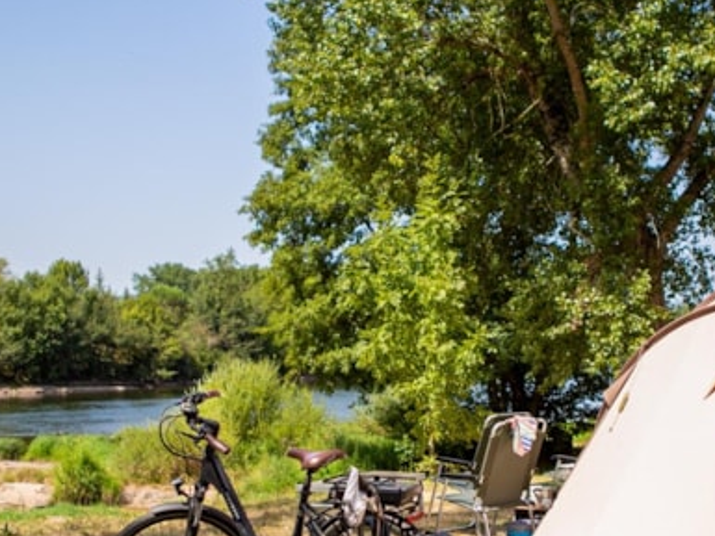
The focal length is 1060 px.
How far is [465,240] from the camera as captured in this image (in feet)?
47.8

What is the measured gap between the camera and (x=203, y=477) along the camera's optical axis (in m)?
4.98

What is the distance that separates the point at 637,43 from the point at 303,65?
12.3 ft

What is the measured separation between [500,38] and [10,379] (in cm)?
5267

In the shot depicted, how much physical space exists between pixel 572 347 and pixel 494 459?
617cm

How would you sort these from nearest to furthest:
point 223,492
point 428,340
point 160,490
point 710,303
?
point 223,492 < point 710,303 < point 428,340 < point 160,490

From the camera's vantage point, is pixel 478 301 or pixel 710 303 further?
pixel 478 301

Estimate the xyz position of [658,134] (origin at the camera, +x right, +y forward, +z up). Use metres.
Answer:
(3.61, 12.62, 1.60)

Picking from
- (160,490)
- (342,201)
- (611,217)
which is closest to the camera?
(611,217)

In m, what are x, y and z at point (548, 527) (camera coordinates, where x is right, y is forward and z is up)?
(1.26, 6.86, -1.72)

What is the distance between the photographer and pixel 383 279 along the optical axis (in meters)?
10.3

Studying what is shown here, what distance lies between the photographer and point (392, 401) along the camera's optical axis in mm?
24424

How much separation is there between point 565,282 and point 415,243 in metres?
3.08

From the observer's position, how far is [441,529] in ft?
29.7

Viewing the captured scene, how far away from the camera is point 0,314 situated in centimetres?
5953

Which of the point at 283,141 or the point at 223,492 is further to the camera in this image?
the point at 283,141

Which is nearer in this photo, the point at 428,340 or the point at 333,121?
the point at 428,340

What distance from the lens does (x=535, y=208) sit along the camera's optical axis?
14800 millimetres

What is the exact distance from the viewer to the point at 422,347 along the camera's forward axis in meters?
10.0

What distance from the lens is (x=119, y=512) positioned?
447 inches

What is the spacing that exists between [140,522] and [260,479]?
30.5ft

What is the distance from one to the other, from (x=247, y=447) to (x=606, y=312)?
680 centimetres

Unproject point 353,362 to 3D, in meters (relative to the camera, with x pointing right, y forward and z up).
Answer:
(-0.07, 22.23, -2.00)
